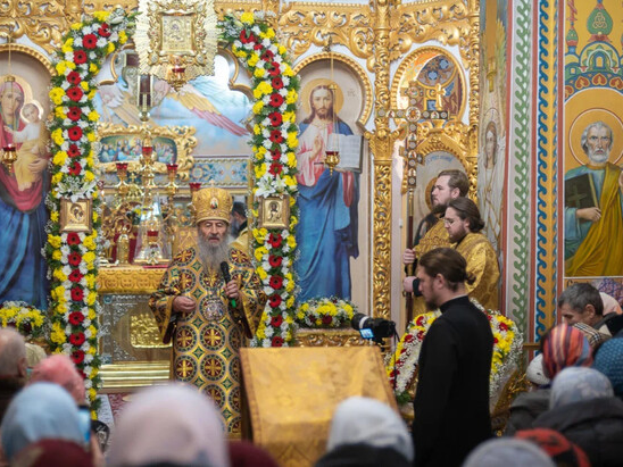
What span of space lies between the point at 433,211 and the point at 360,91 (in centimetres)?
290

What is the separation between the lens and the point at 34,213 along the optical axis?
437 inches

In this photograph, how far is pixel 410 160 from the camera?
34.4 feet

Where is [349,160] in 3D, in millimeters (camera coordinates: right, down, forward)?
(435, -832, 11685)

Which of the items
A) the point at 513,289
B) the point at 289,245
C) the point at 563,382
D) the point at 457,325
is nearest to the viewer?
the point at 563,382

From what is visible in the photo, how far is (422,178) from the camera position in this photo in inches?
450

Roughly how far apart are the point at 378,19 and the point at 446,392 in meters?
7.36

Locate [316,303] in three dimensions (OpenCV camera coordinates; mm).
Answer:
(57, 787, 11407)

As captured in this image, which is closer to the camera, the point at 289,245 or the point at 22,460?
the point at 22,460

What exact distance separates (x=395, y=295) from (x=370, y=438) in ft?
27.2

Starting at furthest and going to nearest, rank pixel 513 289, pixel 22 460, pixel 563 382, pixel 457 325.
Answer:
pixel 513 289 → pixel 457 325 → pixel 563 382 → pixel 22 460

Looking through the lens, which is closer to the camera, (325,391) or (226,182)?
(325,391)

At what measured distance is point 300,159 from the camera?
1163 cm

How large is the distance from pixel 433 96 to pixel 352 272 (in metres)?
2.20

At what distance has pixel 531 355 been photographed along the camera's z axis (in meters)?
8.75

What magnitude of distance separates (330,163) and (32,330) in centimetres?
361

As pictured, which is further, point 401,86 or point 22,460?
point 401,86

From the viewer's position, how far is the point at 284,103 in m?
10.9

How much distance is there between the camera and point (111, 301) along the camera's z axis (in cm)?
1234

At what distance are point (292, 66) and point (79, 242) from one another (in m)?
3.17

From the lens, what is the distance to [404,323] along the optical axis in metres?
11.7

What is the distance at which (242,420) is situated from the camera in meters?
5.26

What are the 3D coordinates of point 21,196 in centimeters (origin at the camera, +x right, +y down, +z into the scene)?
(-319, -41, 1110)
